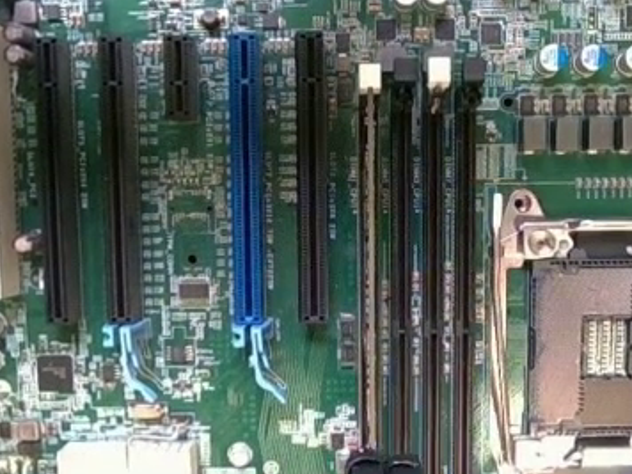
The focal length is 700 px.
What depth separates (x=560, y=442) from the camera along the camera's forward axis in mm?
225

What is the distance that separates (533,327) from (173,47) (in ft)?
0.475

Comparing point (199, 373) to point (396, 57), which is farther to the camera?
point (199, 373)

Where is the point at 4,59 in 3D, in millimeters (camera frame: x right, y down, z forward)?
(-97, -55, 222)

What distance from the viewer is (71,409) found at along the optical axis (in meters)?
0.233

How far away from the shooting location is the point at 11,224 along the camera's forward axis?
8.87 inches

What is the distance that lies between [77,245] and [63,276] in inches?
0.44

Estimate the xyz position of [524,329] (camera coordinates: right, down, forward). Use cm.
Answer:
(6.8, 3.0, 22.6)

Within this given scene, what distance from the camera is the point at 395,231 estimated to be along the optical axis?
0.225 metres

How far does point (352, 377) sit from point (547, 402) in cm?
6.5

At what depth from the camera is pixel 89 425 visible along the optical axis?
233mm

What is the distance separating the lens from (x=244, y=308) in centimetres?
22.2

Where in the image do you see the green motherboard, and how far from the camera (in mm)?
(205, 199), 230 mm

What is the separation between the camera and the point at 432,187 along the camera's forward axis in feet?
0.736

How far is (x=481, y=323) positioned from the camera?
22.7cm

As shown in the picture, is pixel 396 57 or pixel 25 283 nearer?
pixel 396 57

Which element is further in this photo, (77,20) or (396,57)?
(77,20)

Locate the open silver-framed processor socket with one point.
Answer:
[608, 332]

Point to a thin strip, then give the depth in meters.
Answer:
[371, 272], 0.226 meters

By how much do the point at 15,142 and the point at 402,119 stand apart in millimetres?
125
